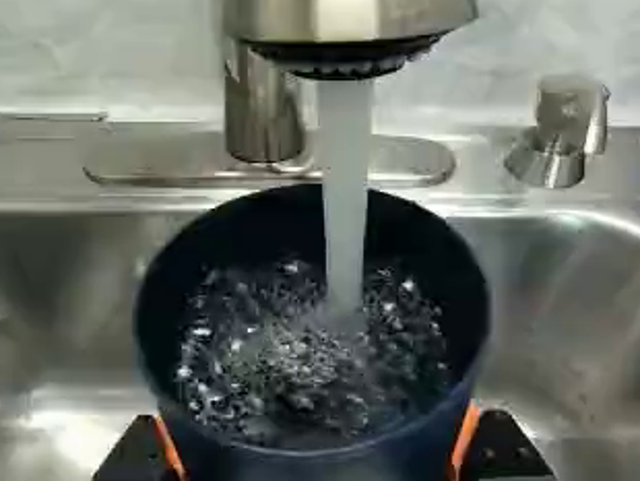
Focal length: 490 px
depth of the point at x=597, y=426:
333 millimetres
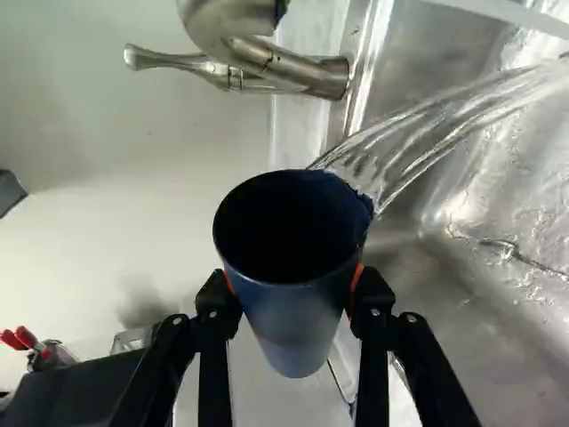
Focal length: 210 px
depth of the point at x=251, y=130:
409 millimetres
